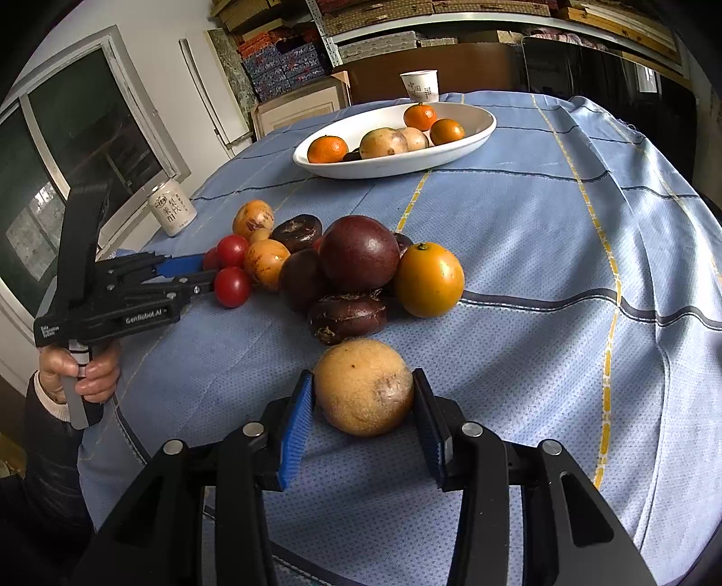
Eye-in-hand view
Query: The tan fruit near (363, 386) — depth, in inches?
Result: That's 4.0 inches.
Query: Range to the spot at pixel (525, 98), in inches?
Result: Around 15.2 inches.
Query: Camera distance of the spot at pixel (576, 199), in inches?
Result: I'd say 6.8 inches.
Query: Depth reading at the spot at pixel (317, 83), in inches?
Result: Approximately 42.3 inches.
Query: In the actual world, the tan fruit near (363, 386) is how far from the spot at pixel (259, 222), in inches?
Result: 7.6 inches or so.
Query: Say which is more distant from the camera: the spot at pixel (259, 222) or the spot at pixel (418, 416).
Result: The spot at pixel (259, 222) lies farther out.
